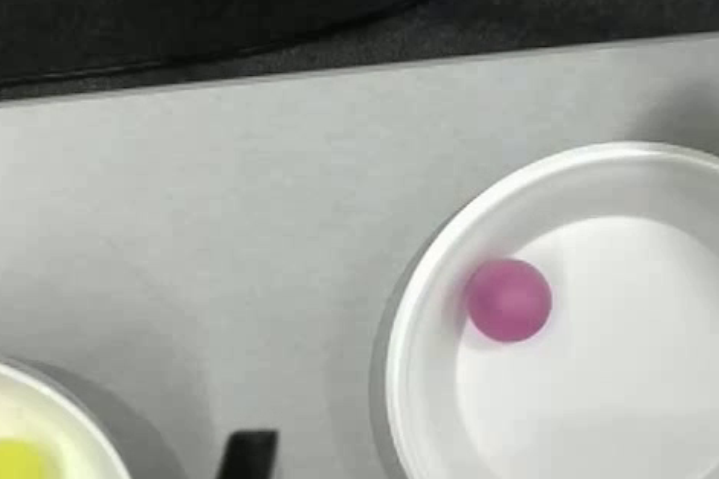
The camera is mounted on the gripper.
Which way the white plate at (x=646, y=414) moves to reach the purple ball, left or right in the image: left.
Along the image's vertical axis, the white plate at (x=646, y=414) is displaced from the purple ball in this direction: down.
